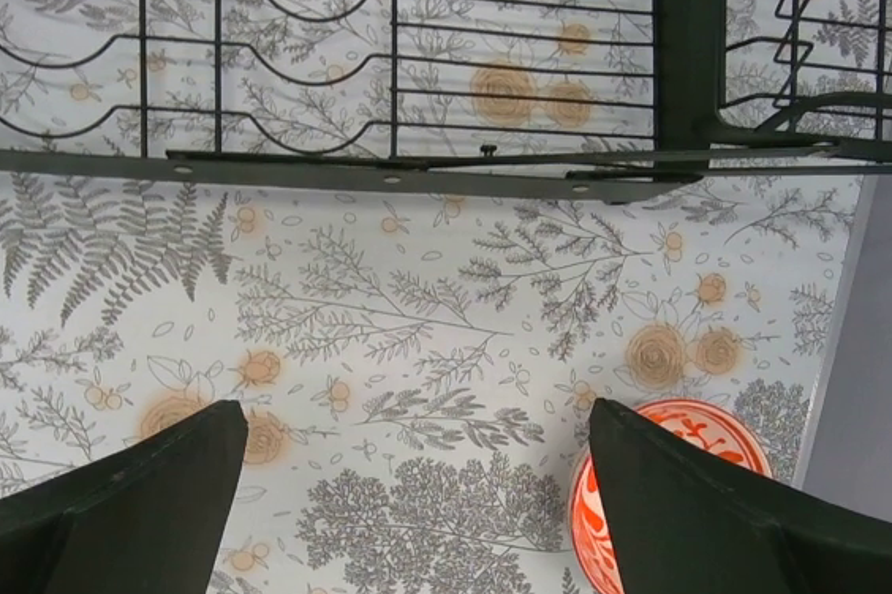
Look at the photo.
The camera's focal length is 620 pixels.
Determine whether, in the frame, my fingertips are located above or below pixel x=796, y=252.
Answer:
below
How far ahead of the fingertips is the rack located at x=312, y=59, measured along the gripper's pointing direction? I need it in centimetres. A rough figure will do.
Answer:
26
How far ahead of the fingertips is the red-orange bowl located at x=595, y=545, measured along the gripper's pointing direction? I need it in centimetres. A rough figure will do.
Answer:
5
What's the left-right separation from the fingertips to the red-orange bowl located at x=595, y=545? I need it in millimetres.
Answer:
98 to the right
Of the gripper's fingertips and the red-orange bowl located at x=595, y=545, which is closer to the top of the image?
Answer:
the gripper's fingertips
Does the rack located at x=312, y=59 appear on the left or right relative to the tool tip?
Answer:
left
